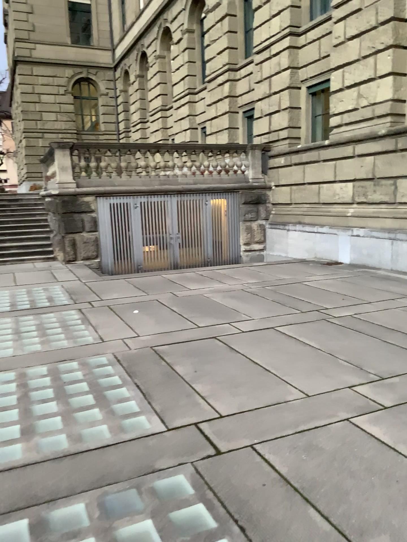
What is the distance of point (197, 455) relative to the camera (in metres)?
2.67

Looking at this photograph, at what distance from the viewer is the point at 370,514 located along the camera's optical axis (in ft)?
6.99

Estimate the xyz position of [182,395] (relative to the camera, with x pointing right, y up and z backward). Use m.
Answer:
(-0.16, -1.01, -3.47)

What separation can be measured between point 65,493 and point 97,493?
0.55 feet

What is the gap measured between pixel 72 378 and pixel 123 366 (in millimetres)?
474

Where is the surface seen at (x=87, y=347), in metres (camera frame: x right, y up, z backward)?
(-1.19, -0.84, -4.61)

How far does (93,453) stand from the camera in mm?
2719

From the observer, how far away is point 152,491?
235cm

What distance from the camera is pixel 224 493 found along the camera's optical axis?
230cm

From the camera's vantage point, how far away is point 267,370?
12.9 ft

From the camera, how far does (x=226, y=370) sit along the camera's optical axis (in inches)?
156

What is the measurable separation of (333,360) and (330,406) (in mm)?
949

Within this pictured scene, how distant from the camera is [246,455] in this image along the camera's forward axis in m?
2.64

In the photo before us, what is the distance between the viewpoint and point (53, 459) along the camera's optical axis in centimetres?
265

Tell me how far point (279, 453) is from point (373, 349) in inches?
81.4

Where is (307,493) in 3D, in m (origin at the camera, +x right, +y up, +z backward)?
(0.53, -1.16, -2.29)
